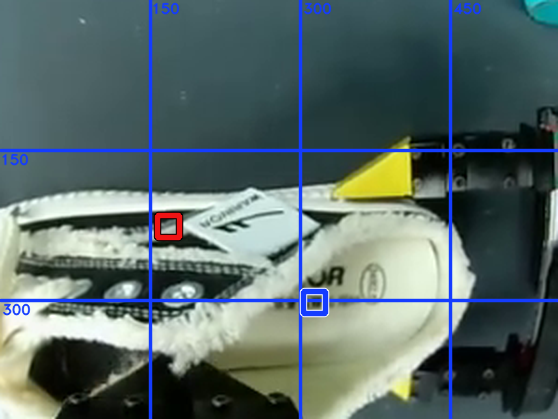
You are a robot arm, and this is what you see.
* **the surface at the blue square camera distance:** 16.2 centimetres
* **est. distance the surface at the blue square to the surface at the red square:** 7.0 centimetres
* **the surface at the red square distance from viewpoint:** 13.2 centimetres
